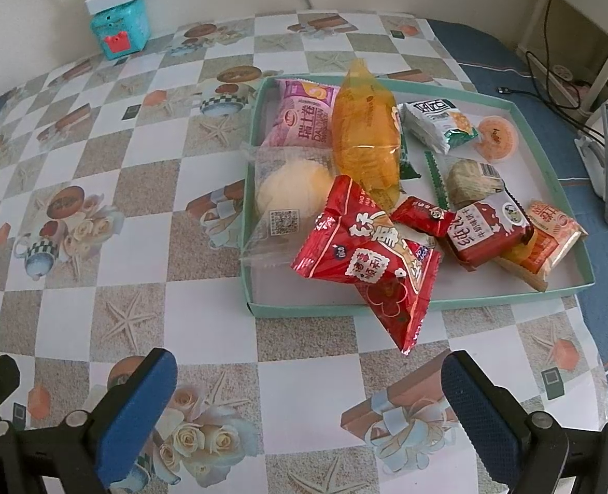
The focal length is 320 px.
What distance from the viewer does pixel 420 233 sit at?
214 millimetres

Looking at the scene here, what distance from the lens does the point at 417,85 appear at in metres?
0.292

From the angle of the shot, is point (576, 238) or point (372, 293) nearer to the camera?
point (372, 293)

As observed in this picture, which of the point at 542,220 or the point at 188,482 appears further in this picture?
the point at 542,220

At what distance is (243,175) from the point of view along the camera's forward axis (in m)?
0.264

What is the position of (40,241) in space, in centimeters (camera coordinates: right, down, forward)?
(-25.8, -0.8, 23.3)

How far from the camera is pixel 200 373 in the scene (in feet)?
0.626

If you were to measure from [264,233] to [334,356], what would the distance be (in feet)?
0.297

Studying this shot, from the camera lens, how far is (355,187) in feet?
0.590

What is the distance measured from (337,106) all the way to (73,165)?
28.5cm

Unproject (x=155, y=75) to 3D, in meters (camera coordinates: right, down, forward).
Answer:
(-0.195, -0.227, 0.344)

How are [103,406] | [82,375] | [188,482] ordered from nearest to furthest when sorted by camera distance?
1. [103,406]
2. [188,482]
3. [82,375]

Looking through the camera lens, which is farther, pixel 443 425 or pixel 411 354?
pixel 411 354

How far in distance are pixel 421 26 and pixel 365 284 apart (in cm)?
48.6

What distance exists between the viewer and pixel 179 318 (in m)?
0.208

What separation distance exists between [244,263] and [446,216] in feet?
0.452

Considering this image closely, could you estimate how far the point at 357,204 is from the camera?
17.2 cm

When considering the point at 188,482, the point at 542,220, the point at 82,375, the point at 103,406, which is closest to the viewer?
the point at 103,406

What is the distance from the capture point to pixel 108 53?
14.60 inches

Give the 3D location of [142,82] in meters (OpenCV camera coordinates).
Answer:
(-0.211, -0.217, 0.339)

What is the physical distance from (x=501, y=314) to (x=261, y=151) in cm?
22.0

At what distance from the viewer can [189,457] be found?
0.162 metres

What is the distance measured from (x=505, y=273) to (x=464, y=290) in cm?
4.4
